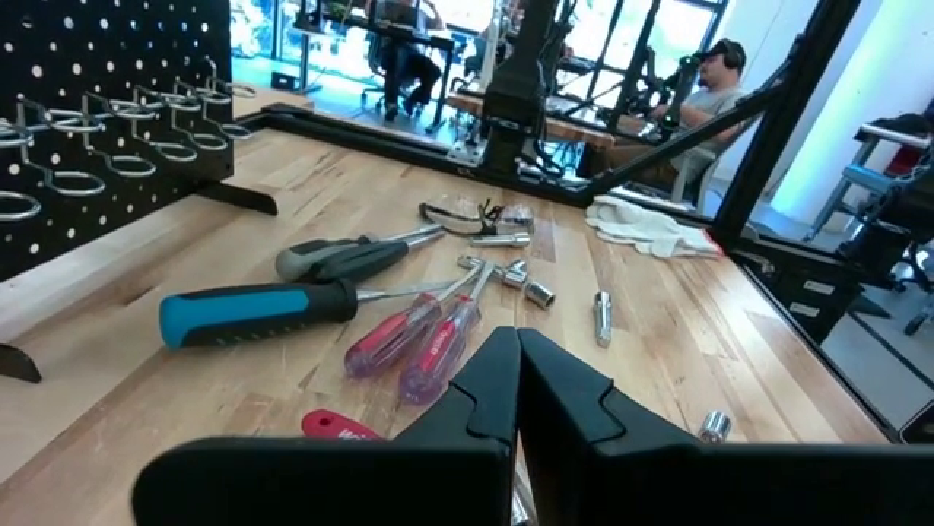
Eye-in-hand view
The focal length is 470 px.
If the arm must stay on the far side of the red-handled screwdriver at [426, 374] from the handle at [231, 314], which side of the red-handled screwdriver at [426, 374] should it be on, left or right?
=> Right
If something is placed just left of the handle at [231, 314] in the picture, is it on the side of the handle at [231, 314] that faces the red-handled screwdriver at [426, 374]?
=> No
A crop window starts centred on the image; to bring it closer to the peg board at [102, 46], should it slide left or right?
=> Left
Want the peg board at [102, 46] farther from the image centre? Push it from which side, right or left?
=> Right
